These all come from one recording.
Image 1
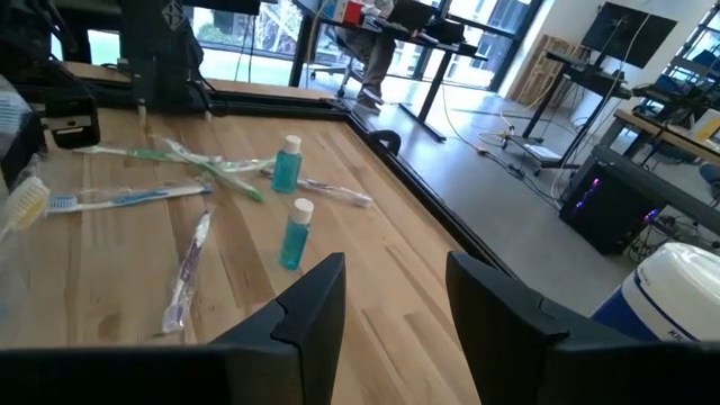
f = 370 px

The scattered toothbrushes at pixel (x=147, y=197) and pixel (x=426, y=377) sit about 0.40 m from each other.
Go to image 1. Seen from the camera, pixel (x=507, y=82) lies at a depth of 5.46 m.
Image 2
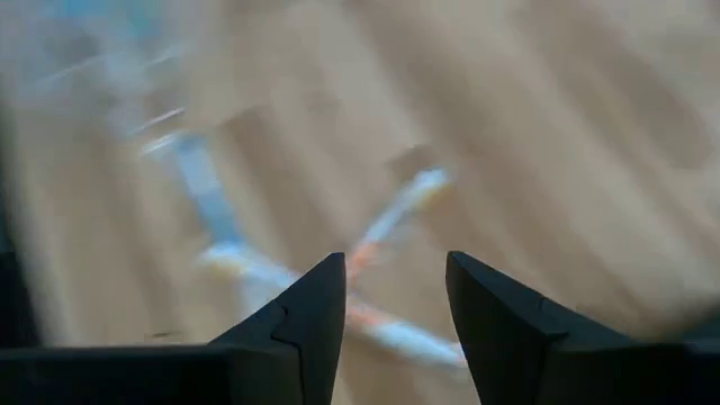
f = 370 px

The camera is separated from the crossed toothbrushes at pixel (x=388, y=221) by 0.26 m.
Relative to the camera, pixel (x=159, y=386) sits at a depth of 0.03 m.
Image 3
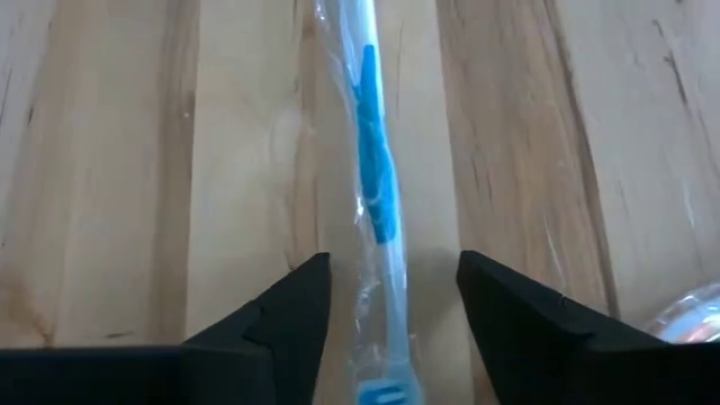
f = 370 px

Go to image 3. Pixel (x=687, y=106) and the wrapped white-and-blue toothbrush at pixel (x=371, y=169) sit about 0.10 m from each other.
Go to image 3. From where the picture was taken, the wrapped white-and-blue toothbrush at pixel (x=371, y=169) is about 0.11 m away.
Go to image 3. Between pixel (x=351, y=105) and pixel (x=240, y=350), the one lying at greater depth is pixel (x=351, y=105).
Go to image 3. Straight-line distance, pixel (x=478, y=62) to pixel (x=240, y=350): 0.11 m.
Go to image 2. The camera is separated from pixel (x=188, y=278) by 0.27 m.
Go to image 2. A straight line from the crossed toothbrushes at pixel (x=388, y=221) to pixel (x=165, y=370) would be 0.23 m long.
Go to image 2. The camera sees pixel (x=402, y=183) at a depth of 0.26 m.
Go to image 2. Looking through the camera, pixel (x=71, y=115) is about 0.32 m away.
